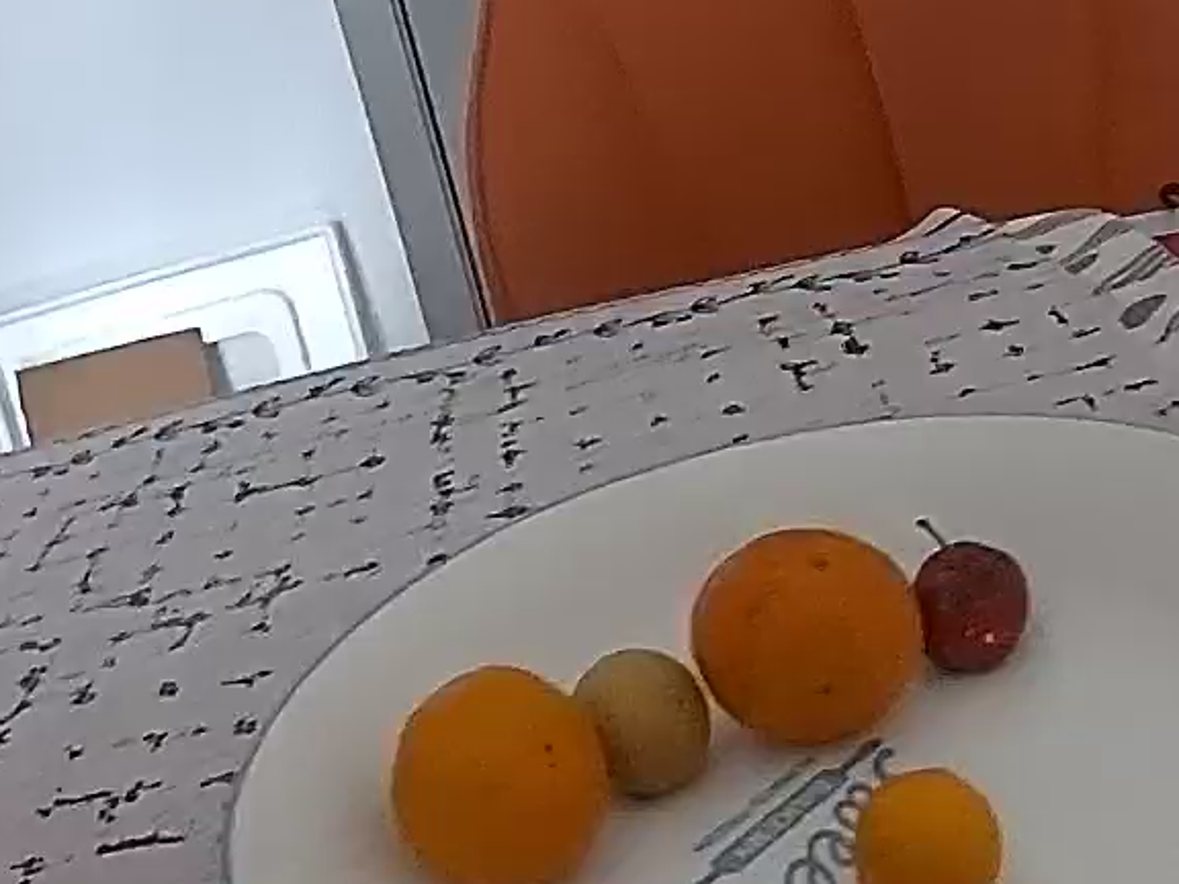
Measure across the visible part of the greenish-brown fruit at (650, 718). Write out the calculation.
Physical size ≈ 2.7 cm
Edge pixels: (622, 651), (680, 788)
Size in pixels = √((680 - 622)² + (788 - 651)²) = 149 px
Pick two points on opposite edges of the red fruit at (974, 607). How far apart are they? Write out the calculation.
Physical size ≈ 2.6 cm
Edge pixels: (960, 540), (988, 672)
Size in pixels = √((988 - 960)² + (672 - 540)²) = 135 px
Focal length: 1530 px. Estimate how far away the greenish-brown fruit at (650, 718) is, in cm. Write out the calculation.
Distance = focal length · physical size / size in pixels = 1530 · 2.7 / 149 = 27.7 cm
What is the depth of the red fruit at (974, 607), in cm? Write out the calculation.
Distance = focal length · physical size / size in pixels = 1530 · 2.6 / 135 = 29.5 cm
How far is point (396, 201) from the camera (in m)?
1.750
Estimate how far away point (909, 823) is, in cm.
22.0
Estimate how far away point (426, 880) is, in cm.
26.3
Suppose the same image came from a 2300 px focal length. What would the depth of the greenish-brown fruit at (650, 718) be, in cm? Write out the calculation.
Distance = focal length · physical size / size in pixels = 2300 · 2.7 / 149 = 41.7 cm
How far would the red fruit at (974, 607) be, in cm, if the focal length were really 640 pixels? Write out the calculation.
Distance = focal length · physical size / size in pixels = 640 · 2.6 / 135 = 12.3 cm
